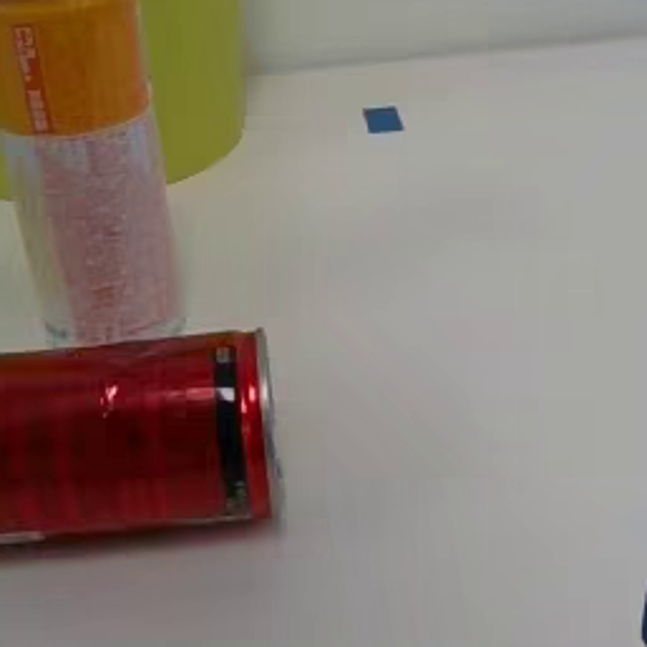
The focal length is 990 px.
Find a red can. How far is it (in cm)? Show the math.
Pixel: (197, 426)
Opposite edges: (63, 350), (81, 535)
Size in the image = sqrt((81 - 63)^2 + (535 - 350)^2) = 186 px
Real size: about 4.9 cm
Distance from the camera = focal length * real size / size in the image = 990 * 4.9 / 186 = 26.1 cm
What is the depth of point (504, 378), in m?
0.334
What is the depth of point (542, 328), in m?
0.358
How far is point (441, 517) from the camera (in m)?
0.280
